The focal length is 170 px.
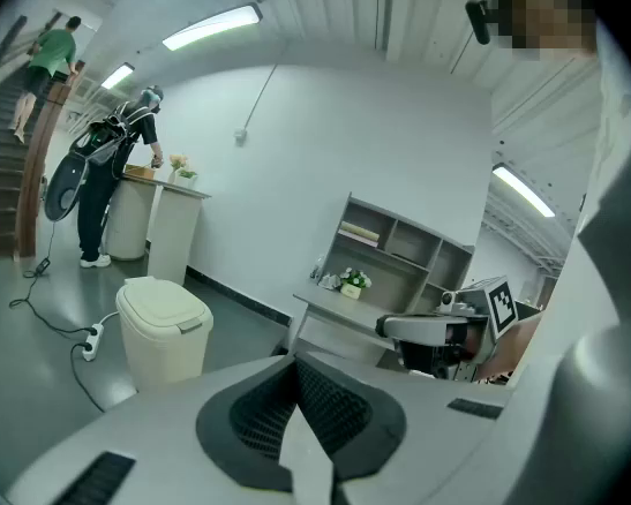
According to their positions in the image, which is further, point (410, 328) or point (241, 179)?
point (241, 179)

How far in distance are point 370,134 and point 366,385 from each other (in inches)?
59.02

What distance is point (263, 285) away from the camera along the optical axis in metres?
1.314

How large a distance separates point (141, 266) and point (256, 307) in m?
1.139

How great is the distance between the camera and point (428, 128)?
43.45 inches

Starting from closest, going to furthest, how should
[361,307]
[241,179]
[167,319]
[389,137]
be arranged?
[167,319] < [361,307] < [389,137] < [241,179]

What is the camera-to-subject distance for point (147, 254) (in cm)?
136.0

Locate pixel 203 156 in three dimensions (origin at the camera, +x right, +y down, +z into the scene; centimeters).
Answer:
(-103.7, -94.1, 134.7)

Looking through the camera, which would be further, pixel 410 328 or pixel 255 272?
pixel 255 272

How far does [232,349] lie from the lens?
2.734 feet

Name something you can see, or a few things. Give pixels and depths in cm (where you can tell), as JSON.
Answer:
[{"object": "bin", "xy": [164, 329], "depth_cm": 28.8}, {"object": "person", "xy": [107, 189]}]

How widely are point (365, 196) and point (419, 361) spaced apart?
1.142 meters

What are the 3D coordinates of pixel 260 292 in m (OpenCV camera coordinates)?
(-0.443, 0.320, 1.321)

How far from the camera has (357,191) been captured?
119.2 cm

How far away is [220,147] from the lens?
131.8 cm

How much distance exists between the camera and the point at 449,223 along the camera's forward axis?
3.662ft

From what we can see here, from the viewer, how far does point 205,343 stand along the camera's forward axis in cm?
43.2

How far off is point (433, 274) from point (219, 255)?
1682 mm
